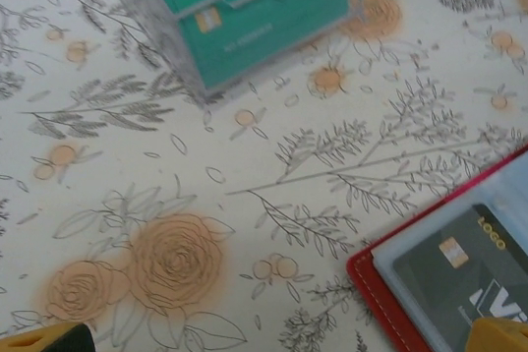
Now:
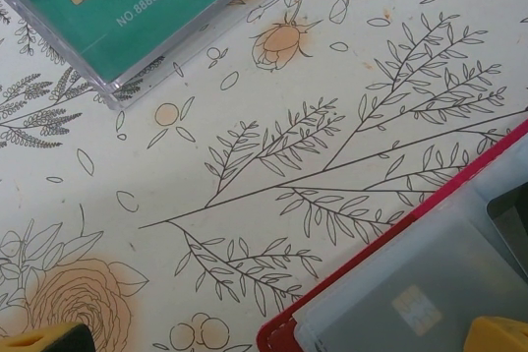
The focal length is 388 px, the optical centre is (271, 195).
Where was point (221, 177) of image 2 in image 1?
[288, 164]
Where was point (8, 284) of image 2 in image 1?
[112, 230]
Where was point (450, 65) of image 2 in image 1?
[434, 110]
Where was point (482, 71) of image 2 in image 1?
[452, 116]
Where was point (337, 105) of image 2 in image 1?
[366, 126]
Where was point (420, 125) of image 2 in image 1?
[418, 143]
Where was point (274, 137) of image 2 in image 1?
[325, 141]
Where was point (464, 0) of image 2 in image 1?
[441, 73]
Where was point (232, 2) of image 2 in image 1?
[293, 49]
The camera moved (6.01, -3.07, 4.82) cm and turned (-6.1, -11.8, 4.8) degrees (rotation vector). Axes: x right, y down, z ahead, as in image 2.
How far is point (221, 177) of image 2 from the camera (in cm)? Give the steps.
Same point in image 1: (288, 164)
Lens distortion: small
Without the rotation = (288, 164) rotated by (6.1, 11.8, -4.8) degrees = (366, 115)
Disparity in x = 366 - 221 = 145 px
Pixels from centre = 366 - 271 = 95 px
Depth = (focal length · move right - pixels from centre · move ahead) / disparity = (388 · 6.01 - 95 · 4.82) / 145 = (2331.88 - 457.9) / 145 = 1873.98 / 145 = 12.9 cm
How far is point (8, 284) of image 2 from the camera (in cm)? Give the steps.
Same point in image 1: (112, 230)
Lens distortion: small
Without the rotation = (112, 230) rotated by (6.1, 11.8, -4.8) degrees = (201, 197)
Disparity in x = 201 - 8 = 193 px
Pixels from centre = 201 - 271 = -70 px
Depth = (focal length · move right - pixels from centre · move ahead) / disparity = (388 · 6.01 - (-70) · 4.82) / 193 = (2331.88 - (-337.4)) / 193 = 2669.28 / 193 = 13.8 cm
